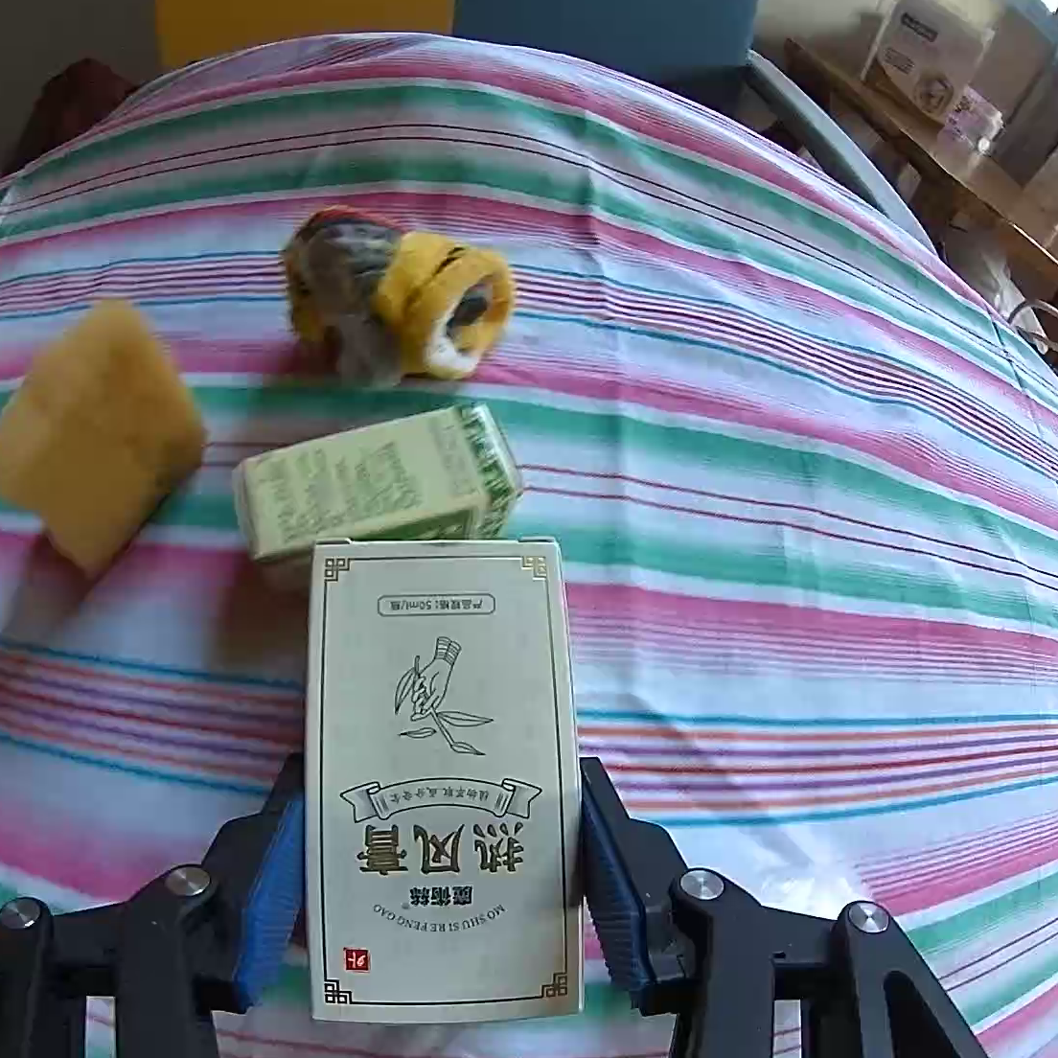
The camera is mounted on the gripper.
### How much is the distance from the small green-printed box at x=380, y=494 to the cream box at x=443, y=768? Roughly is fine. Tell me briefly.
Roughly 7 cm in a straight line.

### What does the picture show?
A gripper holds a white box with Chinese writing above a striped cloth, with a smaller box, a yellow sponge-like block and a rolled yellow and grey item nearby.

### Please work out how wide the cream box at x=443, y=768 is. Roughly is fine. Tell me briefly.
5 cm wide.

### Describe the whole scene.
A black gripper with blue pads holds an upside-down white box over a surface covered in a colourful striped cloth. On the cloth are a small pale box with green print, a yellow sponge-like block and a rolled yellow and grey item. In the background are yellow and blue panels, and a wooden surface with more items on it at the upper right.

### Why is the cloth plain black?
It isn't; the cloth is white with pink, green, blue and other coloured stripes.

